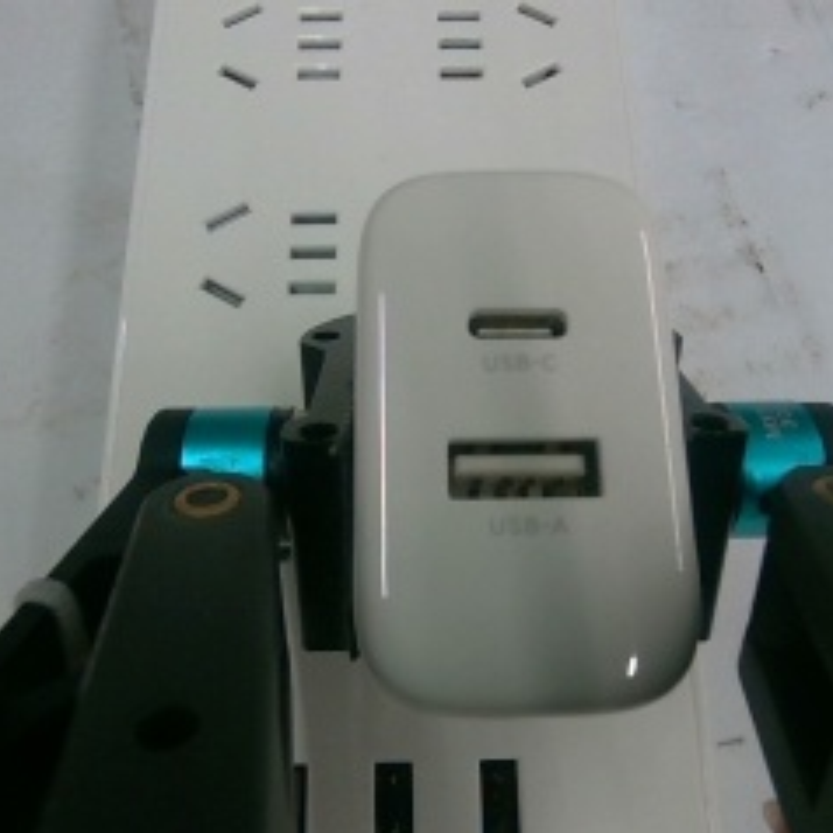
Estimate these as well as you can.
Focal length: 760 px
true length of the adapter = 2.2 inches
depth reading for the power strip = 5.2 inches
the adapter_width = 1.3 inches
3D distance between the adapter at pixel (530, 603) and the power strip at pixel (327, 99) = 3.9 inches
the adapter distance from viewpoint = 2.8 inches
